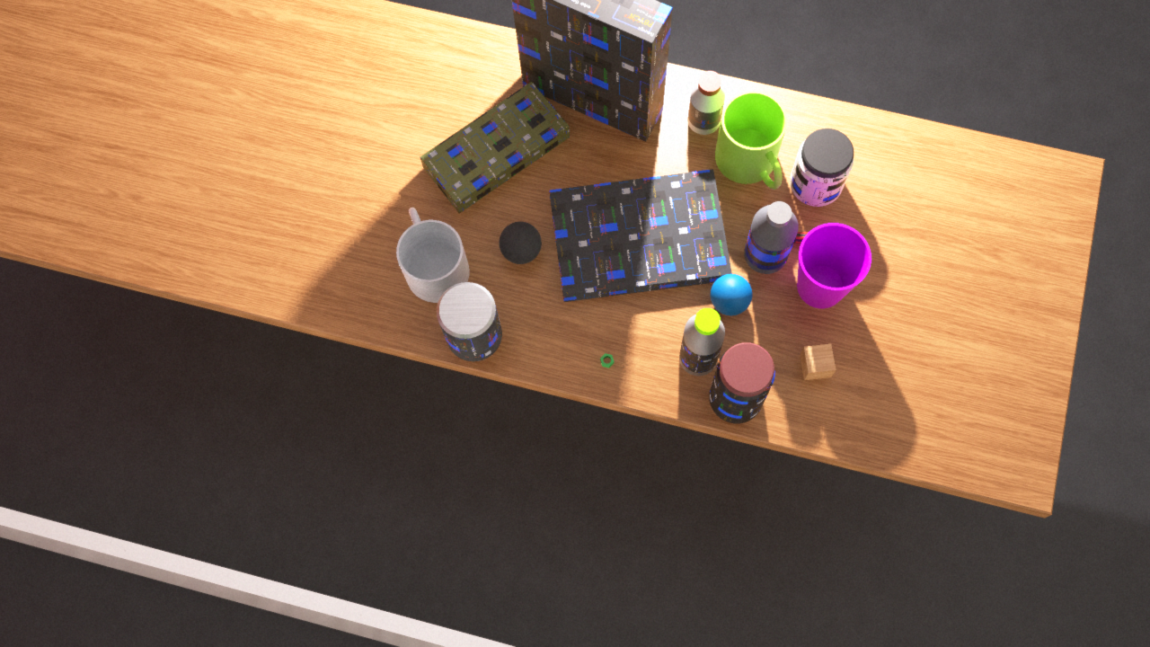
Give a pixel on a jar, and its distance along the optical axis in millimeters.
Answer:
(822, 167), 1613 millimeters

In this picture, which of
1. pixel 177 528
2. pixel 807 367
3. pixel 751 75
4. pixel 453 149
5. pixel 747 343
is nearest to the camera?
pixel 747 343

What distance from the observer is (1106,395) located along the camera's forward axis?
226.6cm

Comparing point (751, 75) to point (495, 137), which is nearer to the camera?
point (495, 137)

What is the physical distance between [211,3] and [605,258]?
703 mm

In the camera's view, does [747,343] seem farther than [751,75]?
No

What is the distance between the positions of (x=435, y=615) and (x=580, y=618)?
25.2cm

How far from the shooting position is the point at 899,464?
1597mm

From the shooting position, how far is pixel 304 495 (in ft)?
7.37

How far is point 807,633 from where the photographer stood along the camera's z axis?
2.15m

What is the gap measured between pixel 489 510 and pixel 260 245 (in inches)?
28.85

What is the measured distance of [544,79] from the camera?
5.640 feet

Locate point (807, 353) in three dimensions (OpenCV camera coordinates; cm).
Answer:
(29.7, 3.8, 160.8)

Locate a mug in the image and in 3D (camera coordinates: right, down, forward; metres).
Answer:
[751, 129], at (0.245, -0.268, 1.741)

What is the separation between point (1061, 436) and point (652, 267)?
22.24 inches

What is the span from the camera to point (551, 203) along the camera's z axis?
169.4 cm

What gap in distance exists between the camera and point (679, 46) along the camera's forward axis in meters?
2.51

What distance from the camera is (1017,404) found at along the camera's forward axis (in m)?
1.62

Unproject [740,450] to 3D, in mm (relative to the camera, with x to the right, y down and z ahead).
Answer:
(297, 228, 2252)
